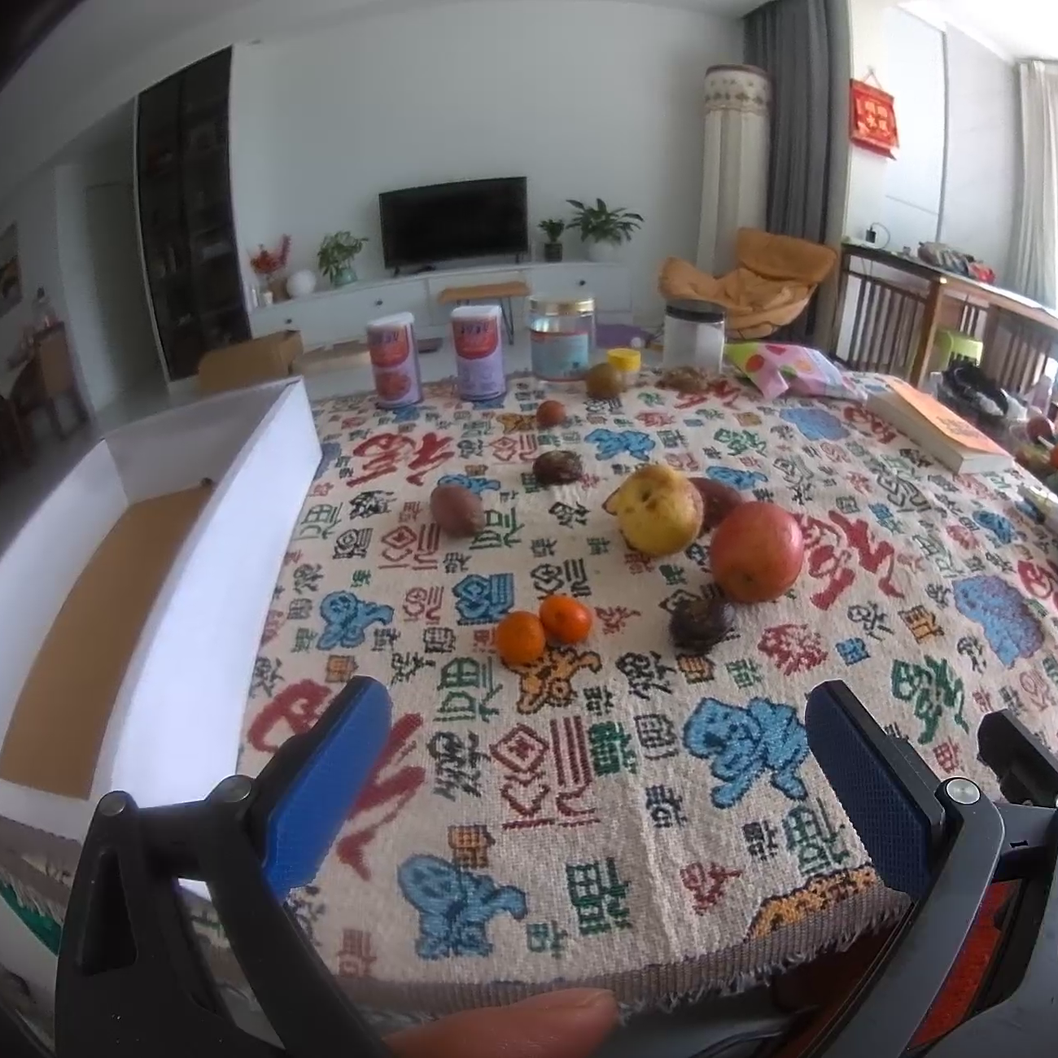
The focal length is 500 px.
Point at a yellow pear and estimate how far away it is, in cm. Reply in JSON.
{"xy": [657, 509], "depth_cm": 35.0}
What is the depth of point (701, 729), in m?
0.26
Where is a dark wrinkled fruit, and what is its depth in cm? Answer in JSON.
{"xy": [703, 622], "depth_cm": 29.4}
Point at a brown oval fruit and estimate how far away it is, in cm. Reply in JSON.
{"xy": [454, 509], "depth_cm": 38.0}
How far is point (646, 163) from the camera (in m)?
2.36
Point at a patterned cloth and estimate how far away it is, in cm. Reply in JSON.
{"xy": [622, 810], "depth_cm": 22.5}
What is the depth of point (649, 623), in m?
0.33
